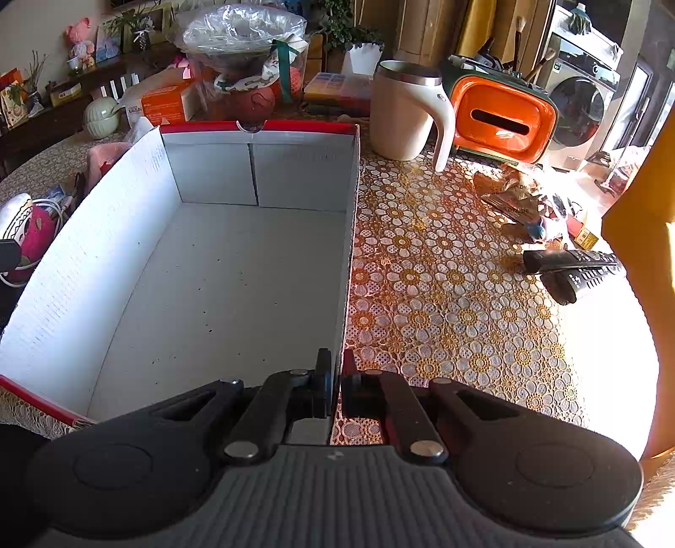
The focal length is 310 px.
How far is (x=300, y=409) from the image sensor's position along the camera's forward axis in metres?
0.088

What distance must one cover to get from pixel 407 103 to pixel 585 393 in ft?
1.244

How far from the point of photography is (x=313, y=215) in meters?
0.321

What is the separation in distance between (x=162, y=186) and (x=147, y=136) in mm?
65

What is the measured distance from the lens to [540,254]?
29.9cm

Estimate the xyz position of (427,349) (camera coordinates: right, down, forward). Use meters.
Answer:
(0.077, 0.057, 0.250)

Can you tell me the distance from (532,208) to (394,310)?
0.252 m

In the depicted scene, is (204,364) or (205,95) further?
(205,95)

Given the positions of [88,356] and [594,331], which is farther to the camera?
[594,331]

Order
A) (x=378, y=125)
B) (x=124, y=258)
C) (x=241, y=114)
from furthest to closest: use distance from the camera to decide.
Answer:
(x=241, y=114) → (x=378, y=125) → (x=124, y=258)

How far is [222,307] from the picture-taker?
0.794 ft

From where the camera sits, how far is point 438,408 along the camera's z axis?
0.250 feet

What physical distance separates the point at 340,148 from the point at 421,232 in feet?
0.425

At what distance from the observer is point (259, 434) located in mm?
60

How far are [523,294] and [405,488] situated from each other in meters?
0.306

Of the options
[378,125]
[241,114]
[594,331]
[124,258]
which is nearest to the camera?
[124,258]

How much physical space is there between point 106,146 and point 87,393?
340 mm

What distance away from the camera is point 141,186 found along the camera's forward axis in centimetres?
23.4

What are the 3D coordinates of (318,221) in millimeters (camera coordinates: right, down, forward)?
(-17, -61, 317)

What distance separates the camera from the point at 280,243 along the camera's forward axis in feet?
0.978

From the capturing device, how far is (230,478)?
1.81 inches

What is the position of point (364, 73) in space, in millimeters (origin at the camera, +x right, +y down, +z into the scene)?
(155, -1103, 1412)

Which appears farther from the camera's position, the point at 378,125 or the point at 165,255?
the point at 378,125
